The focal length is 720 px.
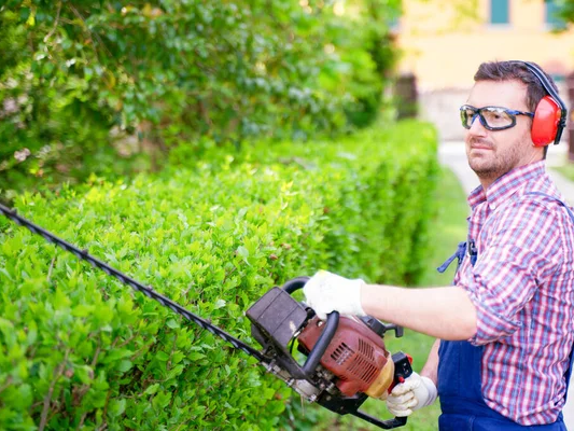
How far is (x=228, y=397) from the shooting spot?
2.70 m

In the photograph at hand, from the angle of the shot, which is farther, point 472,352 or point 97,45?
point 97,45

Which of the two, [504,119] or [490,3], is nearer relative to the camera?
[504,119]

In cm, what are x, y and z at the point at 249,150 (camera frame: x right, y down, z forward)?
(-30, -52, 580)

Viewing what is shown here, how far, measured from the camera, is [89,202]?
3.50 meters

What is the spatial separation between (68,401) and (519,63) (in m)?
1.76

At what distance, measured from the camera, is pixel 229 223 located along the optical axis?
3061 millimetres

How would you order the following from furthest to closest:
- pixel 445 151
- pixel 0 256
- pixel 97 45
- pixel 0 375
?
pixel 445 151 → pixel 97 45 → pixel 0 256 → pixel 0 375

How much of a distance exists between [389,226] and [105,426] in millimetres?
4907

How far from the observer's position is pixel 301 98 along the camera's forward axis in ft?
21.3

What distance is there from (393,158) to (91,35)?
2.90 m

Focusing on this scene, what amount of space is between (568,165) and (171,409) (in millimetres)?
17052

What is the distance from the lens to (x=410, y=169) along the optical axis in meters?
7.03

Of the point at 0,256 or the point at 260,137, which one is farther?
the point at 260,137

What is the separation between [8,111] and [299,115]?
3033mm

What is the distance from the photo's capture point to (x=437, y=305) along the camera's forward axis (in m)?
2.00

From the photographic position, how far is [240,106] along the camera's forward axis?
20.4ft

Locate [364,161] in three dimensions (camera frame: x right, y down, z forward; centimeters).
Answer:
(60, -42, 553)

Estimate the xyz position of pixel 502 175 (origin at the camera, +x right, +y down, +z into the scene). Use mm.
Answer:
(709, -133, 2364)

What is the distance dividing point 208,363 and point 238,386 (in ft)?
1.09

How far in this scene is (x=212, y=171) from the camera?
508 centimetres

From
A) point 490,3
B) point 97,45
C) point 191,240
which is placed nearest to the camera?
point 191,240

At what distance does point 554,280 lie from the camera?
2.17 meters
